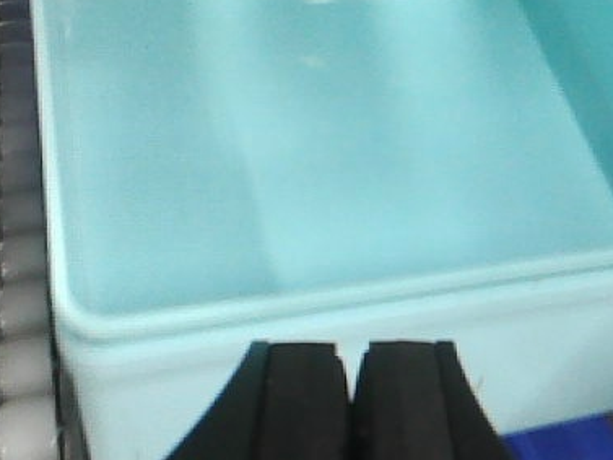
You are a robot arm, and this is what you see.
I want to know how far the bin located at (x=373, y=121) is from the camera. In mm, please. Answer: ~422 millimeters
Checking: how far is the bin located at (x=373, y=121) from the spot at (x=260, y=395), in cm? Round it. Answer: ~33 centimeters
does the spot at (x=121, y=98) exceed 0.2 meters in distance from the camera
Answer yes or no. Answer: Yes
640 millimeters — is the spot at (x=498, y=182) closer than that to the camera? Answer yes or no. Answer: Yes
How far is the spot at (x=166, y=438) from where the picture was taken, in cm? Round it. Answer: ~28 centimeters
